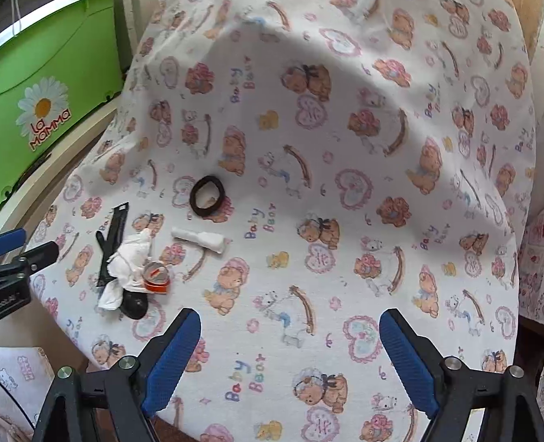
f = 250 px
Query: Estimate the camera's range to the spot at (147, 208). I need it in centimeters.
Result: 23.8 centimeters.
Query: What's the camera depth reading for the spot at (393, 439)? I need it in centimeters.
Result: 10.5 centimeters.
Query: Which is closest to the camera between the spot at (405, 209) and the spot at (202, 218)?
Result: The spot at (405, 209).
Query: How much distance separates the camera from the spot at (221, 304)? I need it in centimeters.
Result: 17.7 centimeters.
Query: From where this photo was taken, how far away is the spot at (240, 344)? I need it in centimeters.
Result: 15.8 centimeters.
Query: depth from camera for the spot at (284, 281)
I need it in centimeters.
Result: 18.8 centimeters.
Query: The spot at (284, 281) and the spot at (202, 218): distance? I need it in centimeters.
Result: 9.8 centimeters.
Query: How much distance lies between the spot at (147, 208) and the spot at (393, 439), point to point? I need it in centimeters.
Result: 29.8 centimeters.
